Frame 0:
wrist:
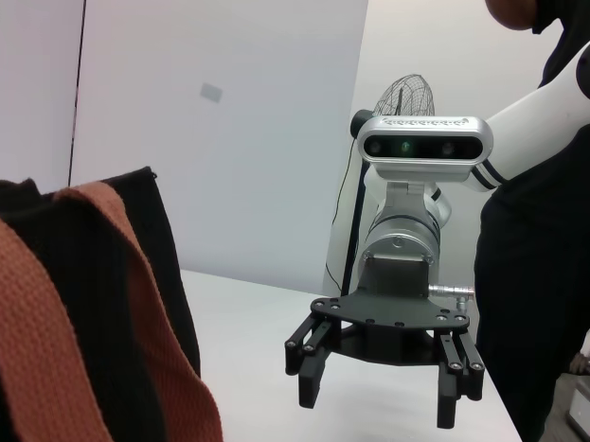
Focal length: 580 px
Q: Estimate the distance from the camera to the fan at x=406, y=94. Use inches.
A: 75.7 inches.
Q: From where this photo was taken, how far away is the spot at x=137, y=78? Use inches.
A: 33.3 inches.
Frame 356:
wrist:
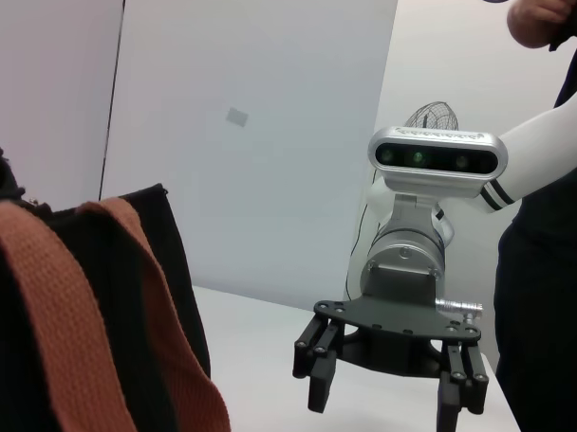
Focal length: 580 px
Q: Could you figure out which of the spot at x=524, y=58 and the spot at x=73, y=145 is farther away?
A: The spot at x=524, y=58.
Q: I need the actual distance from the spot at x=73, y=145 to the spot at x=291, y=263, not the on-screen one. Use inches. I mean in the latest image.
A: 14.3 inches.
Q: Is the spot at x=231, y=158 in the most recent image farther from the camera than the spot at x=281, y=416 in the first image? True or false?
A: True.
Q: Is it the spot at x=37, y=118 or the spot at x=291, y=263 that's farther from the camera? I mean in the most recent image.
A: The spot at x=291, y=263.
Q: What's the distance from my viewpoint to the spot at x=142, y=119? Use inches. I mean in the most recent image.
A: 35.1 inches.
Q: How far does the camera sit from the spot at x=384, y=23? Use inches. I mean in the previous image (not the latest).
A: 74.2 inches.
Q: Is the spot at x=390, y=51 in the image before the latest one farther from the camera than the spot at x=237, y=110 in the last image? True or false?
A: True.
